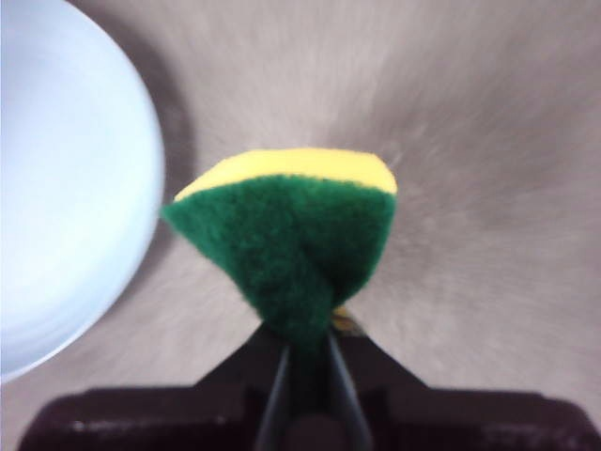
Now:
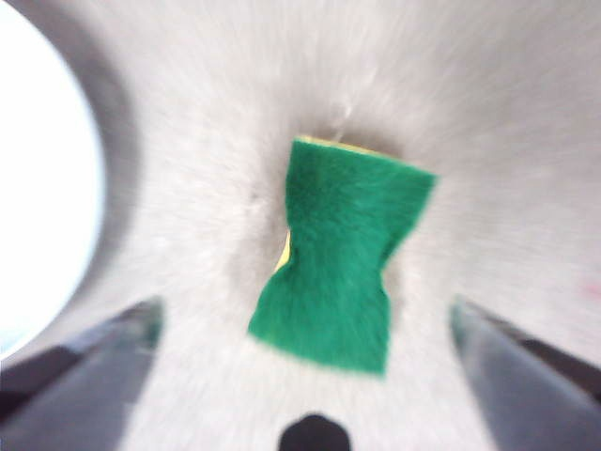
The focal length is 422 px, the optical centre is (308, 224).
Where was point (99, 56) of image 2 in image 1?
[169, 83]
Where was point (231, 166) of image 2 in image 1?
hidden
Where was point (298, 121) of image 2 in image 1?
hidden
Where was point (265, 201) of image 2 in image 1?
hidden
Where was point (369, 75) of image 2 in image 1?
[419, 130]
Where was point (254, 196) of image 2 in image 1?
hidden
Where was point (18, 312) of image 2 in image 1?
[50, 318]
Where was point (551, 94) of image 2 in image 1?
[583, 167]
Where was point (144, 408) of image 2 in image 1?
on the gripper
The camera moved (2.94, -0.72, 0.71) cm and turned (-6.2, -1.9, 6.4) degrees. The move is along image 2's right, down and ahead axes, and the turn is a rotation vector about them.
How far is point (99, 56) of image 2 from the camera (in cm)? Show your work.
In image 1: (169, 83)
Lens distortion: small
Without the rotation = (169, 83) rotated by (6.2, 1.9, -6.4) degrees = (161, 49)
Parallax in x = 161 − 99 = 62 px
Pixels from centre = 161 − 308 = -147 px
Depth = (focal length × move right − pixels from centre × move ahead) ÷ parallax = (422 × 2.94 − (-147) × 0.71) ÷ 62 = (1240.68 − (-104.37)) ÷ 62 = 1345.05 ÷ 62 = 21.7 cm
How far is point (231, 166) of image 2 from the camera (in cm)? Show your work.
In image 1: hidden, so can't triangulate
Estimated depth ≈ 21.9 cm
